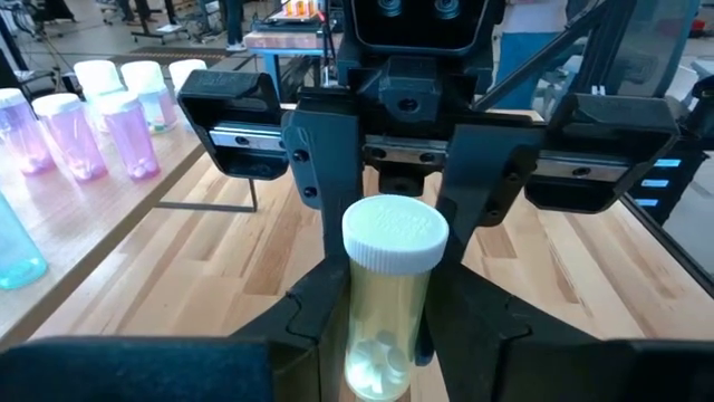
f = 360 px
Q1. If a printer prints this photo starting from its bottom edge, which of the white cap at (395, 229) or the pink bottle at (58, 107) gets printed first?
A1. the white cap

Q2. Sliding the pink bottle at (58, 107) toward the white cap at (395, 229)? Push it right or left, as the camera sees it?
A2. right

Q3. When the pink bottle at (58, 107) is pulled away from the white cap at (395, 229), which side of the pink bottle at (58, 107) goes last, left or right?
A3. right

